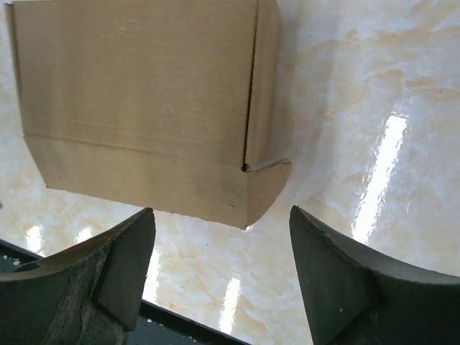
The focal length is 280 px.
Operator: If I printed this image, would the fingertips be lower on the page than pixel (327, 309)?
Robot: No
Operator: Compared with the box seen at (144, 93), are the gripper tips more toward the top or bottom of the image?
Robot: Bottom
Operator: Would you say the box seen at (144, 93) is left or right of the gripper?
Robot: Left
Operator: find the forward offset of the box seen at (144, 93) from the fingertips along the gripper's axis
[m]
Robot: 0.069 m
